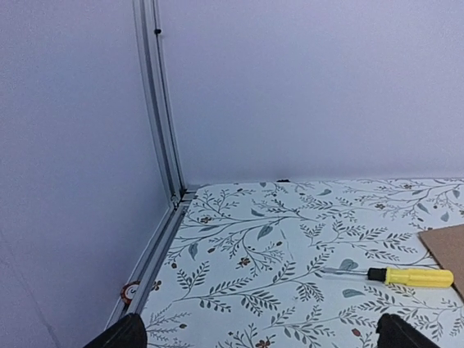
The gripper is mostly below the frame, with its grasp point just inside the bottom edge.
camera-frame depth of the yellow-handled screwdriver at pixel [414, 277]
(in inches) About 9.9 in
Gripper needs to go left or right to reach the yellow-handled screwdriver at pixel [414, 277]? Right
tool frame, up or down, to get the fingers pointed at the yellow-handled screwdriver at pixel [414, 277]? Down
